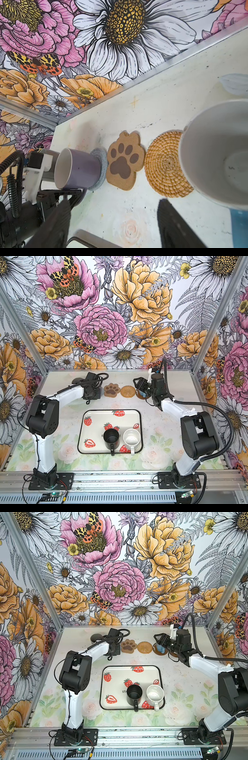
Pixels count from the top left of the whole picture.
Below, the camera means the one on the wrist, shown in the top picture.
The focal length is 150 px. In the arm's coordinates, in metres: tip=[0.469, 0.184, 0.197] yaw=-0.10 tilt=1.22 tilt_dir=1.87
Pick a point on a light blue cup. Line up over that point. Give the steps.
Light blue cup: at (245, 151)
Going straight down, the gripper lands at: (211, 216)
Gap right in the picture ≈ 0.066 m
Gap up in the picture ≈ 0.062 m
Picture right, in the arm's axes = (cos(yaw), sin(yaw)) = (cos(-0.10), sin(-0.10)) = (0.995, -0.100)
Picture up, in the arm's axes = (-sin(yaw), cos(yaw)) = (0.100, 0.995)
Move = gap right × picture right + gap up × picture up = 0.066 × (0.995, -0.100) + 0.062 × (0.100, 0.995) = (0.072, 0.055) m
Goal = tip + move = (0.469, 0.184) + (0.072, 0.055) = (0.541, 0.239) m
Length of the move = √(0.072² + 0.055²) = 0.091 m
Lined up before the move (within 0.02 m)? 0.091 ≥ 0.02, so no
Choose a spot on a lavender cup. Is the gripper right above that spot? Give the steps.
Lavender cup: at (77, 167)
Going straight down, the gripper lands at: (211, 216)
Gap right in the picture ≈ -0.217 m
Gap up in the picture ≈ 0.094 m
Picture right, in the arm's axes = (cos(yaw), sin(yaw)) = (cos(-0.10), sin(-0.10)) = (0.995, -0.100)
Picture up, in the arm's axes = (-sin(yaw), cos(yaw)) = (0.100, 0.995)
Move = gap right × picture right + gap up × picture up = -0.217 × (0.995, -0.100) + 0.094 × (0.100, 0.995) = (-0.207, 0.115) m
Goal = tip + move = (0.469, 0.184) + (-0.207, 0.115) = (0.262, 0.299) m
Length of the move = √((-0.207)² + 0.115²) = 0.237 m
Lined up (within 0.02 m)? 0.237 ≥ 0.02, so no
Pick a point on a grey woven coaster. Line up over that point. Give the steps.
Grey woven coaster: at (101, 163)
Going straight down, the gripper lands at: (211, 216)
Gap right in the picture ≈ -0.225 m
Gap up in the picture ≈ 0.122 m
Picture right, in the arm's axes = (cos(yaw), sin(yaw)) = (cos(-0.10), sin(-0.10)) = (0.995, -0.100)
Picture up, in the arm's axes = (-sin(yaw), cos(yaw)) = (0.100, 0.995)
Move = gap right × picture right + gap up × picture up = -0.225 × (0.995, -0.100) + 0.122 × (0.100, 0.995) = (-0.212, 0.144) m
Goal = tip + move = (0.469, 0.184) + (-0.212, 0.144) = (0.257, 0.328) m
Length of the move = √((-0.212)² + 0.144²) = 0.256 m
Lined up before the move (within 0.02 m)? 0.256 ≥ 0.02, so no
